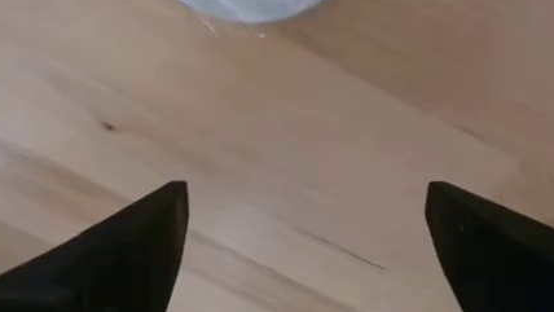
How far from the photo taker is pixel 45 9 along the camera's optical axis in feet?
0.483

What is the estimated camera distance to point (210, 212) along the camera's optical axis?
0.178 m

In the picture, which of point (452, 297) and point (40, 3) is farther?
point (452, 297)

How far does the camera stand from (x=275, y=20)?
0.136 meters

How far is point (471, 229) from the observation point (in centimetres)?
8.7

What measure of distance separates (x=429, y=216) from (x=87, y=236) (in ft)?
0.264

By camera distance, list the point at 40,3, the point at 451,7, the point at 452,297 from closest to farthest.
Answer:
1. the point at 451,7
2. the point at 40,3
3. the point at 452,297

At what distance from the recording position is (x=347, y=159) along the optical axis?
15.6 cm

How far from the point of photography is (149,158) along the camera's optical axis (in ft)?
0.558

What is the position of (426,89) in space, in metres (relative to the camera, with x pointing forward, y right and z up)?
(0.138, 0.050, 0.022)

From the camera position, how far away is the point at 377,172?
0.156m

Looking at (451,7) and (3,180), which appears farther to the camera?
(3,180)

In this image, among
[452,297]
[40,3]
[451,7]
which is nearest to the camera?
[451,7]

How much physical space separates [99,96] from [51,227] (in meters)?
0.077

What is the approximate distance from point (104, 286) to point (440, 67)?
0.381 feet

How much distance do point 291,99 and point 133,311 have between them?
3.59 inches

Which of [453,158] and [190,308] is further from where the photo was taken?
[190,308]

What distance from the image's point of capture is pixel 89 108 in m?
0.164

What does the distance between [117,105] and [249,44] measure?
5.9 cm

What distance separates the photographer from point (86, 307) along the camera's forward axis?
0.204ft

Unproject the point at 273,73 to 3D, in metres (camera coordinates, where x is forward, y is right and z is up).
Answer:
(0.144, -0.001, 0.029)

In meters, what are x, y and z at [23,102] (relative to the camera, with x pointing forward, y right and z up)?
(0.168, -0.103, 0.022)

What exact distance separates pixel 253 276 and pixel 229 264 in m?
0.012
